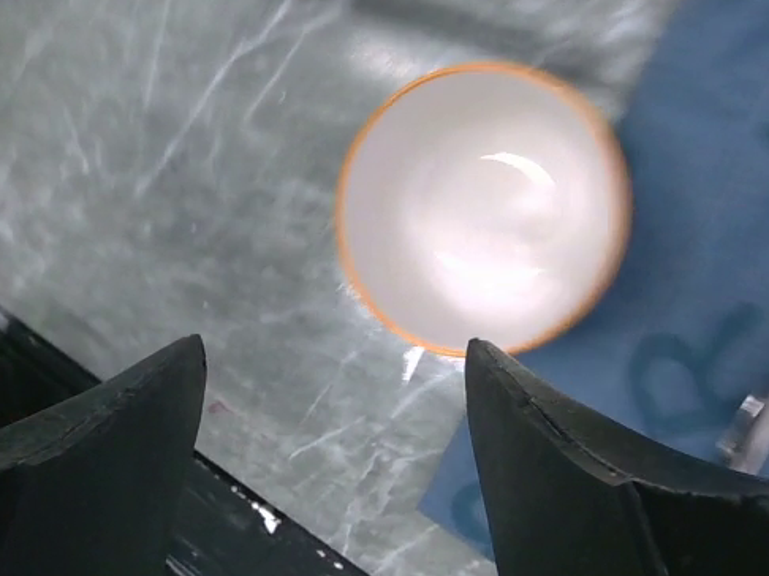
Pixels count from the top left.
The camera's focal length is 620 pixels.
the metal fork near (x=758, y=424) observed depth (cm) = 24.2
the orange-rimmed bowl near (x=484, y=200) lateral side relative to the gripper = right
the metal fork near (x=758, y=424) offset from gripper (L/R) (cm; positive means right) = 16.5
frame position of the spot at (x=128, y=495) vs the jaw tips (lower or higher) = lower
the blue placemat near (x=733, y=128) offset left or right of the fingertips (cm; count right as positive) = 15.4
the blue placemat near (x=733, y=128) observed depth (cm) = 24.2
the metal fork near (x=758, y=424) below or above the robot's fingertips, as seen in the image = below
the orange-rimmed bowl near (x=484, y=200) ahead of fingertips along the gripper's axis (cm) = 12.2
